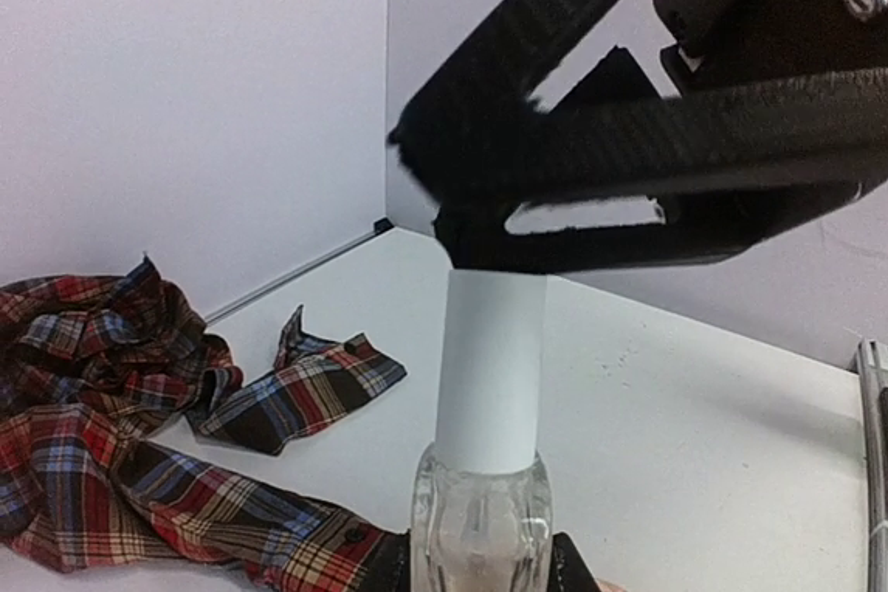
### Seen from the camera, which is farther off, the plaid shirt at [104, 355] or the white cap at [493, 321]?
plaid shirt

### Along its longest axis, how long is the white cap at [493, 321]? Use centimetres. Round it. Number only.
3

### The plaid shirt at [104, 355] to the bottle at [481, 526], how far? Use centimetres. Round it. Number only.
44

